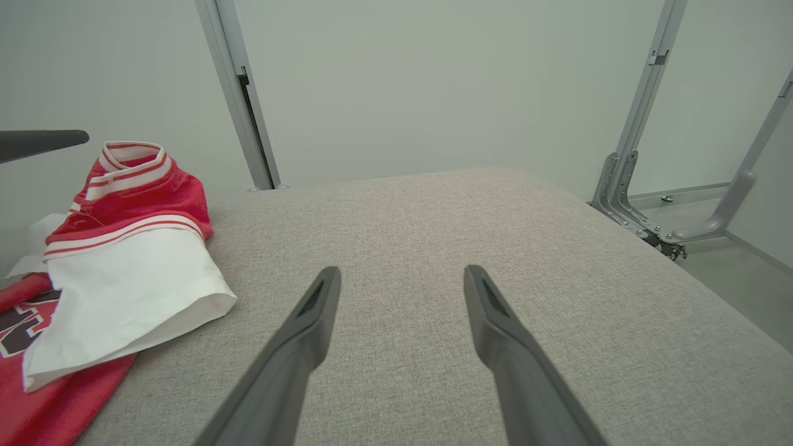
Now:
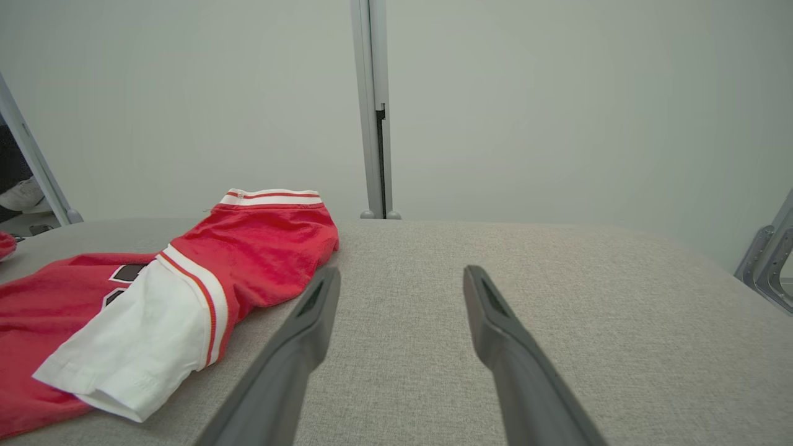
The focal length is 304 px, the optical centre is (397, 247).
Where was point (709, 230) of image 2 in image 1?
[566, 162]
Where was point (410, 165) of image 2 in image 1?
[289, 132]
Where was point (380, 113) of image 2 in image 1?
[242, 77]
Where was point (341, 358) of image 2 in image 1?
[195, 332]
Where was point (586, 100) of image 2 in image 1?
[448, 51]
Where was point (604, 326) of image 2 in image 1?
[454, 251]
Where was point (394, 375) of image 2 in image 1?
[251, 334]
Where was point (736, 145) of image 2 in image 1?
[578, 84]
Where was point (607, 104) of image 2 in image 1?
[467, 54]
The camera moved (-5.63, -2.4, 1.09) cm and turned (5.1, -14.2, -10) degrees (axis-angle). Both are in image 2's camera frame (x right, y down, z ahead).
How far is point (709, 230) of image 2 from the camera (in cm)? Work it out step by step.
Match in image 1: (566, 162)
Lens distortion: too large to triangulate
Depth by eye ~ 73.5 cm
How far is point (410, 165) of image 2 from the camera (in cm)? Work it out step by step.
Match in image 1: (289, 132)
Lens distortion: small
With the camera's turn undone = (289, 132) rotated by (-5.1, 14.2, 10) degrees = (387, 157)
Parallax in x = 387 - 410 = -23 px
Pixels from centre = 387 - 397 = -10 px
Depth = (focal length * move right - pixels from centre * move ahead) / parallax = (304 * (-5.63) - (-10) * 1.09) / (-23) = (-1711.52 - (-10.9)) / (-23) = -1700.62 / (-23) = 73.9 cm
